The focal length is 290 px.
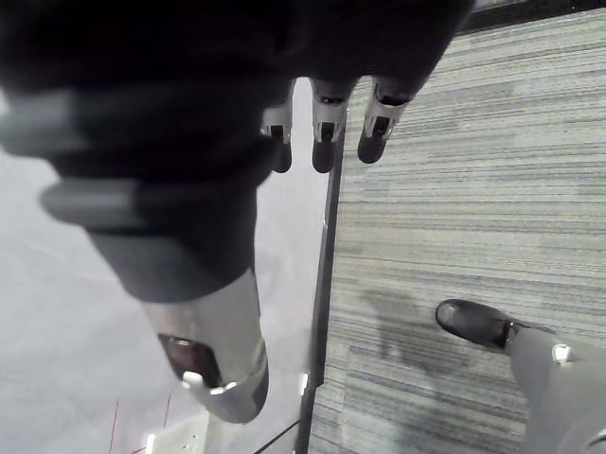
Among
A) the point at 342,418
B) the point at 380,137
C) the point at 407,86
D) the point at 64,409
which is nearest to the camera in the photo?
the point at 407,86

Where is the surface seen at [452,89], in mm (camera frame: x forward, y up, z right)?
(631, 330, 348)

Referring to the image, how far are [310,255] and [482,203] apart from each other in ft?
1.163

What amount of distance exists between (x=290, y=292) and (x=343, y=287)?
0.171m

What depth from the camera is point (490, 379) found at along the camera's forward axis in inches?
19.26

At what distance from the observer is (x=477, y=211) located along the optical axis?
0.561m

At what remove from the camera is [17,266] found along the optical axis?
188 millimetres

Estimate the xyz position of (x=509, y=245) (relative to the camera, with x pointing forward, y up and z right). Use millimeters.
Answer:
(529, -14, 400)

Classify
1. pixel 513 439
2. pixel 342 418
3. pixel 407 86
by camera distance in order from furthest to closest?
pixel 342 418, pixel 513 439, pixel 407 86

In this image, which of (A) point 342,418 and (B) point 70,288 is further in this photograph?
(A) point 342,418

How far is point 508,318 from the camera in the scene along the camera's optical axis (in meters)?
0.499

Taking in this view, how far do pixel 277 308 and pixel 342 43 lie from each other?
0.434 m

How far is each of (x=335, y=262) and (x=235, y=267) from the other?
1.928 ft

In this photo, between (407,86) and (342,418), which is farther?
(342,418)

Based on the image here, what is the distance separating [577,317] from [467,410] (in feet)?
0.790

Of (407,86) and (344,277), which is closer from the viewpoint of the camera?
(407,86)

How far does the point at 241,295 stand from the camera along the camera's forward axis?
7.2cm

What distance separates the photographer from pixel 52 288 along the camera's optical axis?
0.672 feet

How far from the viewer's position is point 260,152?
0.203ft

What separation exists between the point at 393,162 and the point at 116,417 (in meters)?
0.654

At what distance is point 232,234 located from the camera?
0.208 feet

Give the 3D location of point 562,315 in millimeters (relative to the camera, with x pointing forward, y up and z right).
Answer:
(476, -132, 453)

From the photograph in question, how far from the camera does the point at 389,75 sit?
0.081 metres
